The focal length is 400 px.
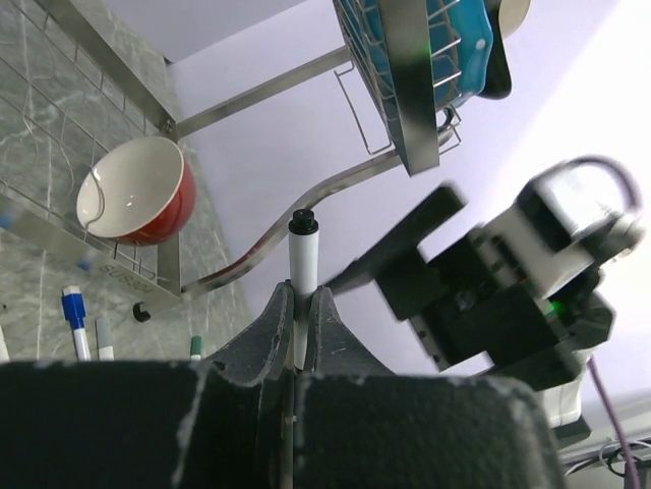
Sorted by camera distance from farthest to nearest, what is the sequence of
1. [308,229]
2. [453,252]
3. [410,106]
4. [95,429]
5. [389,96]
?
[389,96]
[410,106]
[453,252]
[308,229]
[95,429]

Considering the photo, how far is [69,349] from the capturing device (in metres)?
0.35

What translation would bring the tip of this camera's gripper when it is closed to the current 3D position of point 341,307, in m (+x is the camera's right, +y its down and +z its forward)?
(0.040, 0.103, 0.651)

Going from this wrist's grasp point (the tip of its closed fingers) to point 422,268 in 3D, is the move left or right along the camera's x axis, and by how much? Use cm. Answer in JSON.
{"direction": "right", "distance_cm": 7.7}

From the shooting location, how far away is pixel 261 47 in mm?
845

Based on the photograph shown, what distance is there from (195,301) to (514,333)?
469 millimetres

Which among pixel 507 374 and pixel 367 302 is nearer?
pixel 507 374

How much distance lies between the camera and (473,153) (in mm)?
765

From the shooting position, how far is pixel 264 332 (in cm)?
9.6

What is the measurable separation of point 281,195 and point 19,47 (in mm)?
479

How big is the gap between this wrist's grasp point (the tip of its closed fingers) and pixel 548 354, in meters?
0.16

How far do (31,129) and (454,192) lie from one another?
0.42 m

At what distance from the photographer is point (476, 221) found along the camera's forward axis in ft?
2.49

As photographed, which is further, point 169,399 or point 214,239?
point 214,239

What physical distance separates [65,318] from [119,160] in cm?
16.5

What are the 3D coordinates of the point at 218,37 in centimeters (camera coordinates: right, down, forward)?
(-22.7, -45.0, 84.7)

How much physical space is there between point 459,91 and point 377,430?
36.0 centimetres

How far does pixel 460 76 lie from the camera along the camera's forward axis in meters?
0.33

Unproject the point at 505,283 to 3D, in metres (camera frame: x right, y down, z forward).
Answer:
(0.116, 0.023, 0.254)

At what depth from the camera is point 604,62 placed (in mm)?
734

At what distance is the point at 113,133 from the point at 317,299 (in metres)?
0.53

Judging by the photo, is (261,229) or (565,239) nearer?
(565,239)

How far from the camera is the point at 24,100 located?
407 mm

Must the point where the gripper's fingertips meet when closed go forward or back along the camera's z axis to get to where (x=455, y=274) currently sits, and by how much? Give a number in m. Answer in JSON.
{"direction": "forward", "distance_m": 0.131}

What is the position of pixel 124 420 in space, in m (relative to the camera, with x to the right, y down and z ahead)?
(-0.016, 0.014, 0.031)

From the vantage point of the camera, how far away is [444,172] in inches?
30.42

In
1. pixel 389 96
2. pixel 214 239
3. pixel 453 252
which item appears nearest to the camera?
pixel 453 252
